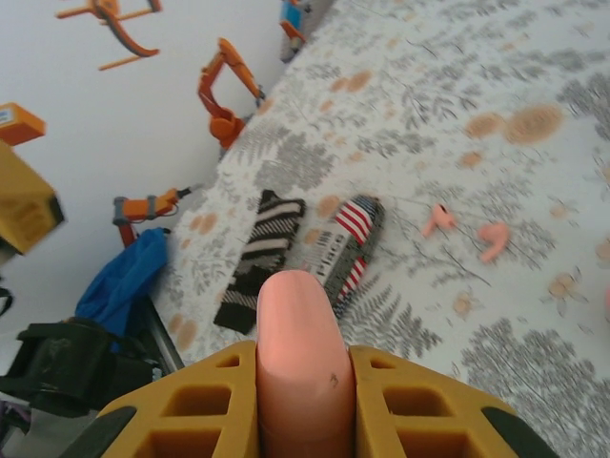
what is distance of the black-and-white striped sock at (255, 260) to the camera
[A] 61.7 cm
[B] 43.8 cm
B
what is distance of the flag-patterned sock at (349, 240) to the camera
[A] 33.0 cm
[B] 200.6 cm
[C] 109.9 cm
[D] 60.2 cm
A
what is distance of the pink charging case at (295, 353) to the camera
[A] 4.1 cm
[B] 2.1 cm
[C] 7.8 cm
C
